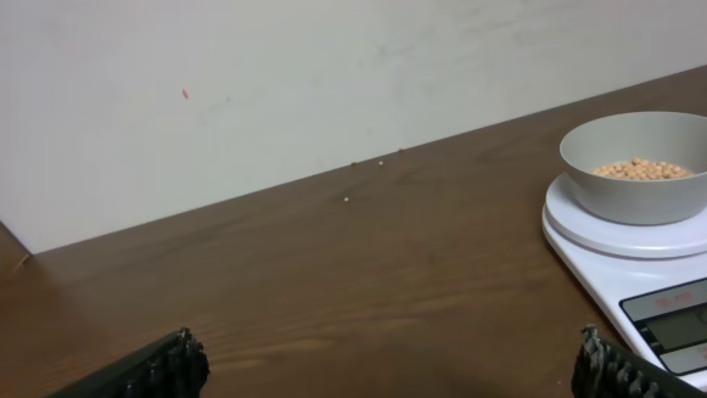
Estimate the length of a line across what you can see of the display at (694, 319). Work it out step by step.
Real size ≈ 2.1 cm
Edges: (691, 308), (700, 341)
Size in pixels = √((700 − 691)² + (341 − 308)²) = 34 px
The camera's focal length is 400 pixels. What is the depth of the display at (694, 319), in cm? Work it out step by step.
Depth = focal length × real size ÷ size in pixels = 400 × 2.1 ÷ 34 = 24.7 cm
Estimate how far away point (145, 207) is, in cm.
60.9
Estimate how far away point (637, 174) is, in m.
0.331
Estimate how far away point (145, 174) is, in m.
0.582
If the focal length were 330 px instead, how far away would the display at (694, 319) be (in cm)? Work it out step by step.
Depth = focal length × real size ÷ size in pixels = 330 × 2.1 ÷ 34 = 20.4 cm
